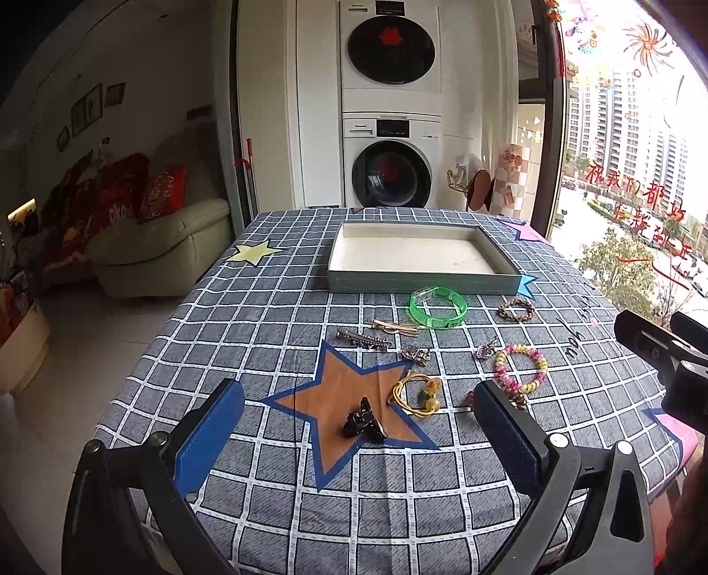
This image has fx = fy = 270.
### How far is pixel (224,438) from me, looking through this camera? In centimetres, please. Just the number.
8.3

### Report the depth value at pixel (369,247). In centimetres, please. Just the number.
50.3

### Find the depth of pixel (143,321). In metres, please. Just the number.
1.177

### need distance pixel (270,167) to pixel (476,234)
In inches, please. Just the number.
43.9

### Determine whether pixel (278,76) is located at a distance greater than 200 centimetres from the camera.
no

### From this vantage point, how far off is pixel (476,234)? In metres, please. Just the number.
0.521

